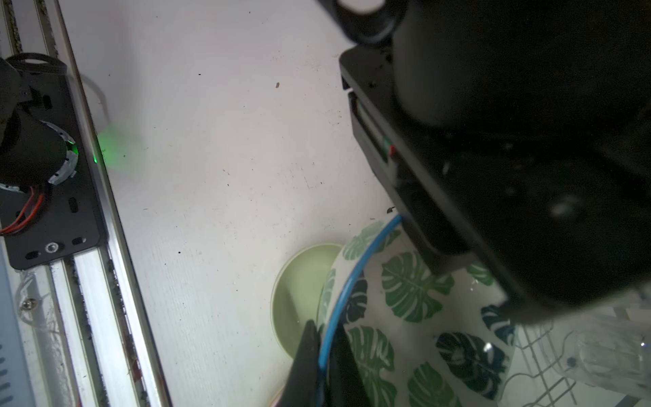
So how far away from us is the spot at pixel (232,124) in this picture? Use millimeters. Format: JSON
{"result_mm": 303}
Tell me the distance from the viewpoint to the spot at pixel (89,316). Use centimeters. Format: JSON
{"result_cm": 22.8}
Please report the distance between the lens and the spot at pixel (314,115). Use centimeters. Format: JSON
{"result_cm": 33.9}
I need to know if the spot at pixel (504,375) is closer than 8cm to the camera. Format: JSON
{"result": false}
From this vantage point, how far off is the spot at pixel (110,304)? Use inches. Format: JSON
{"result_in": 9.2}
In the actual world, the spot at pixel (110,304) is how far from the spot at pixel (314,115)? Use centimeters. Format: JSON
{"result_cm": 31.7}
